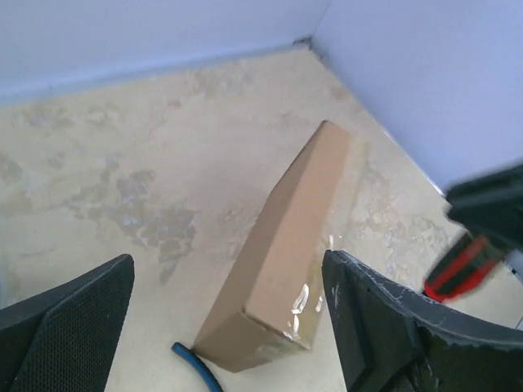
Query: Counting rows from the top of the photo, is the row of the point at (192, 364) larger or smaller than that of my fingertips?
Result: larger
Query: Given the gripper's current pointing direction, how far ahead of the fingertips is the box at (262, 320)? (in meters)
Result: 0.029 meters
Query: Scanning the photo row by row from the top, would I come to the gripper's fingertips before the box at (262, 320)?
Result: yes
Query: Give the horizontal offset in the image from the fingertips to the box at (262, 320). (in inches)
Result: 0.6 inches to the right
